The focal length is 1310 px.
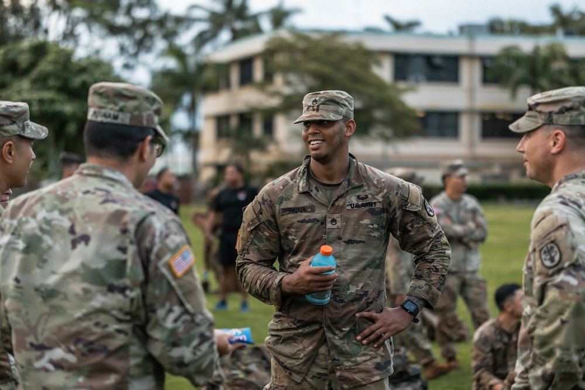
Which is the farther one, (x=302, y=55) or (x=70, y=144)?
(x=302, y=55)

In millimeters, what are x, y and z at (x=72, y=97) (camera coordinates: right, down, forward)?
(-7680, -3407, 45707)

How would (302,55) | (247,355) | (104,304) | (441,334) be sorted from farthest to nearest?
(302,55) → (441,334) → (247,355) → (104,304)

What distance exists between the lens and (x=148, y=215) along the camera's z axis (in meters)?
5.43

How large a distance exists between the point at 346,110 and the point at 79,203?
3.07 m

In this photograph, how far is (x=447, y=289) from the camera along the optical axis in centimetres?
1658

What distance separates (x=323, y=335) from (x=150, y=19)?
232 feet

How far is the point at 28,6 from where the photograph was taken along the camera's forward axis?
202 feet

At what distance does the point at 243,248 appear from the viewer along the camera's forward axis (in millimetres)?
8159

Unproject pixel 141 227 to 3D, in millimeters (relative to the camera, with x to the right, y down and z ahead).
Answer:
(-622, 132, 5394)

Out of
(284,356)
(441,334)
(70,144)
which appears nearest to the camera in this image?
(284,356)

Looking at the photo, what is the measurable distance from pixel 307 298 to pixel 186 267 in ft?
7.22

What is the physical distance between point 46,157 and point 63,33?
16.9m

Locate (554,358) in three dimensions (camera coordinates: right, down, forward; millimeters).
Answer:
(1153, 722, 5774)

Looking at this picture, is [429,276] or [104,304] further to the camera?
[429,276]

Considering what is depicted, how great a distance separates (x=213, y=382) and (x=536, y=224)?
5955 mm

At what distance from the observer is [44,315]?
5.48 metres

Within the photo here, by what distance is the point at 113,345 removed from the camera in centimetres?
539

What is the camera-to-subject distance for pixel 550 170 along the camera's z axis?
650 cm

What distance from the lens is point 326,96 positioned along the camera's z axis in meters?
8.17

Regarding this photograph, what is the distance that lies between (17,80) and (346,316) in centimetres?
3962

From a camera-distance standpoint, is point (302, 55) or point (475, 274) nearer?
point (475, 274)

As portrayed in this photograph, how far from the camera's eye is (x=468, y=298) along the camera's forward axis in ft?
54.9
